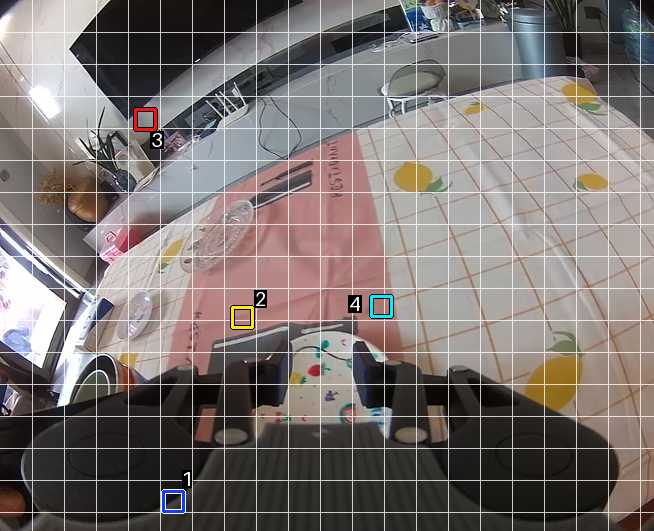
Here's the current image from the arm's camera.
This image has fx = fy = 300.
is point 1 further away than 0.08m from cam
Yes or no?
No.
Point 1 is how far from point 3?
2.061m.
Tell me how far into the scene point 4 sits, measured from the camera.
0.262m.
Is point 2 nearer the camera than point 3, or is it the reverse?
Point 2.
